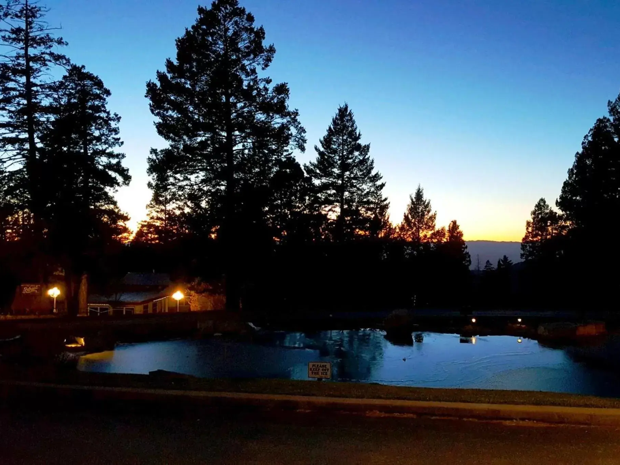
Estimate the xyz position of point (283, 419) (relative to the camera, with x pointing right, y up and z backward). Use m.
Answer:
(-0.40, -2.81, -8.93)

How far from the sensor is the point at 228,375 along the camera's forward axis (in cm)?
1765

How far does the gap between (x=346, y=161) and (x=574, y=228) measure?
21.2m

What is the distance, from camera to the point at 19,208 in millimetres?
31991

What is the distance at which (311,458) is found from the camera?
7055 millimetres

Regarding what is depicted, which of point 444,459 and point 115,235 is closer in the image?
point 444,459

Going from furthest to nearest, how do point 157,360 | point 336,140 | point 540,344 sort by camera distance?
point 336,140
point 540,344
point 157,360

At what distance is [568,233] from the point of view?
4895 centimetres

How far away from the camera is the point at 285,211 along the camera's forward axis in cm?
4237

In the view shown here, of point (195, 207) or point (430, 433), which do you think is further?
point (195, 207)

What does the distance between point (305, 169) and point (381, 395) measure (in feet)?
155

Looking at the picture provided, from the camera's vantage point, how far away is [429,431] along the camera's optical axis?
8.25m

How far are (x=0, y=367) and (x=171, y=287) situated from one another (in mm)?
36132

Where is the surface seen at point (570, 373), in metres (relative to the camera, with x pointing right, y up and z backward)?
(8.53, -4.62, -19.35)

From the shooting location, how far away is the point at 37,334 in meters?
24.1

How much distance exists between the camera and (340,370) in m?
19.7

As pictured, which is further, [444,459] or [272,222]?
[272,222]

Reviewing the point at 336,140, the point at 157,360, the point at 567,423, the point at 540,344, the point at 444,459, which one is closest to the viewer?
the point at 444,459

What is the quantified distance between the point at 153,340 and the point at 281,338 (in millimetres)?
6022

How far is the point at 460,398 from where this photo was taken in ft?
32.5

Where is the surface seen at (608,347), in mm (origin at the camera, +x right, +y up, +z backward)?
(13155, -5092, -26064)

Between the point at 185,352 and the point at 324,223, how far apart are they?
3442 centimetres

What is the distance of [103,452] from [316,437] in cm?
269
